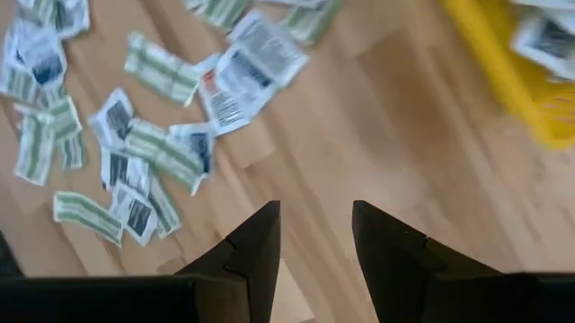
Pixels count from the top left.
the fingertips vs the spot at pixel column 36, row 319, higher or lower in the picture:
higher
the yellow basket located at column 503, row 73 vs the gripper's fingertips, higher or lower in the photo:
higher
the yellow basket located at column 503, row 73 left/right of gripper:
right
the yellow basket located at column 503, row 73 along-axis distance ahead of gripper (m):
0.069
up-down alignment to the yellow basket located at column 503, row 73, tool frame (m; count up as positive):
+0.045
